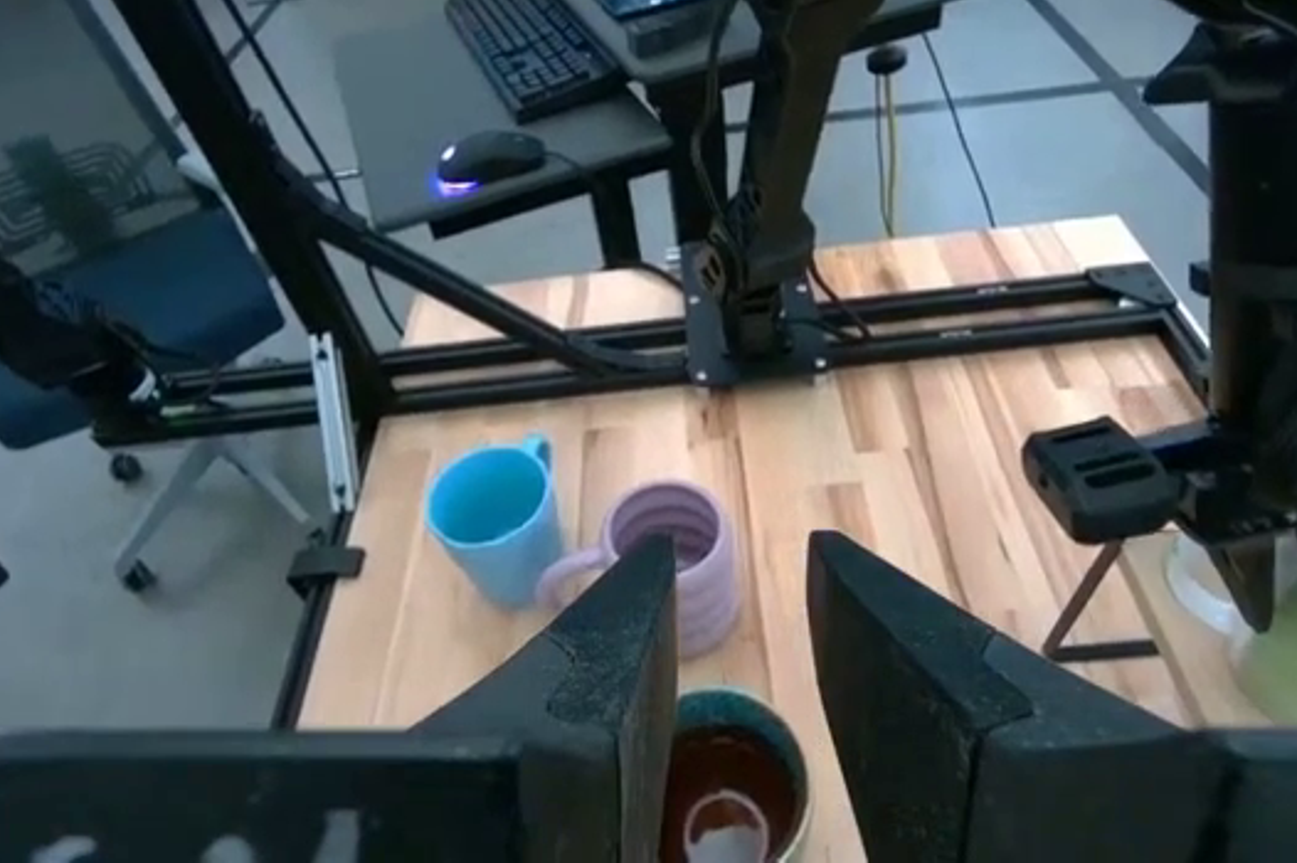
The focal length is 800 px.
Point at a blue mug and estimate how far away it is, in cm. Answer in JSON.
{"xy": [491, 494], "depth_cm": 60.1}
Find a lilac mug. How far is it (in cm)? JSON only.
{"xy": [671, 509], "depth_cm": 54.2}
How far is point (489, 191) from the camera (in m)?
0.92
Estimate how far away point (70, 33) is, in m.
1.44
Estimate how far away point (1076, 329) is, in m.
0.72
